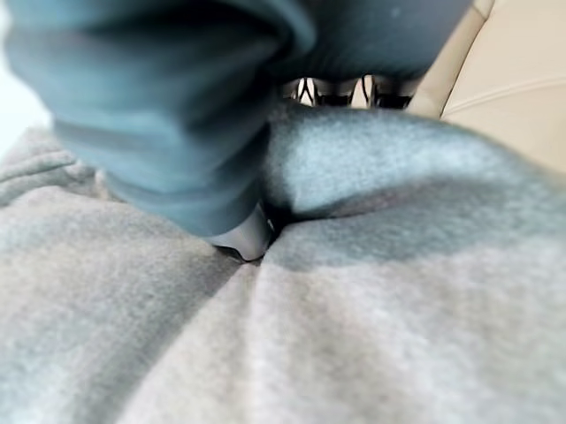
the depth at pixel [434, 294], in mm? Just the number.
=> 71
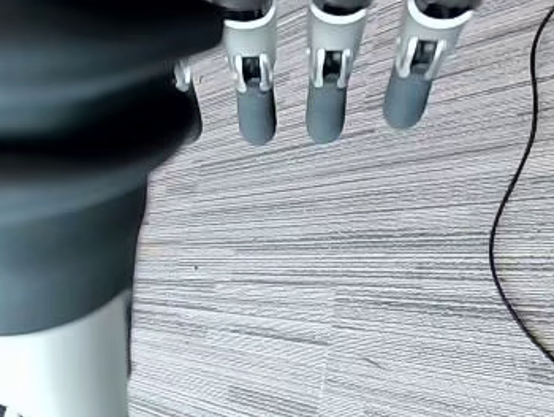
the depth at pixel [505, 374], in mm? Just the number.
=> 633
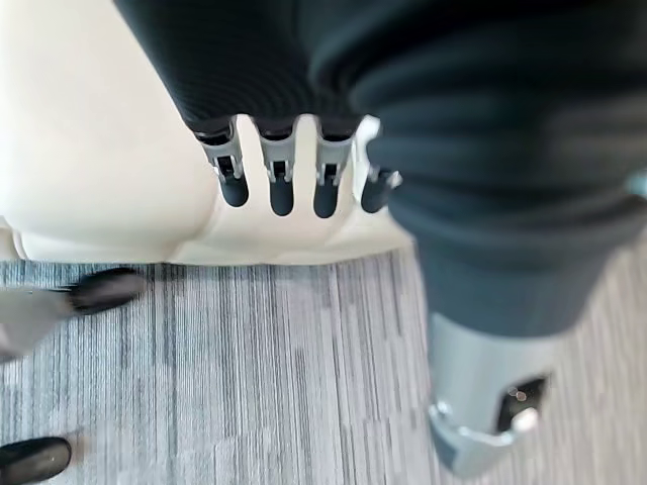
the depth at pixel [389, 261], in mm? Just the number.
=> 931
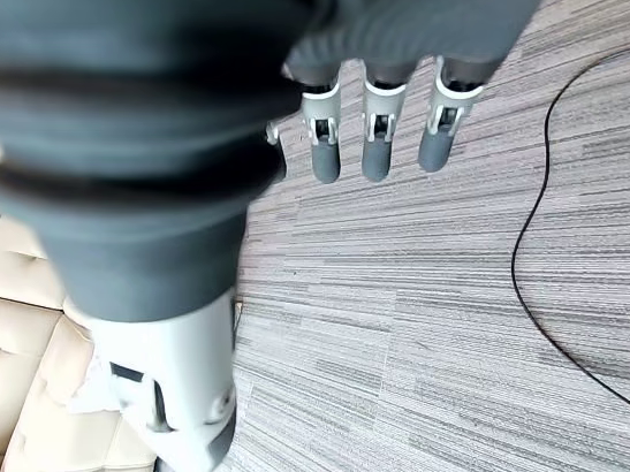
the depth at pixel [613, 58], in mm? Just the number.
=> 649
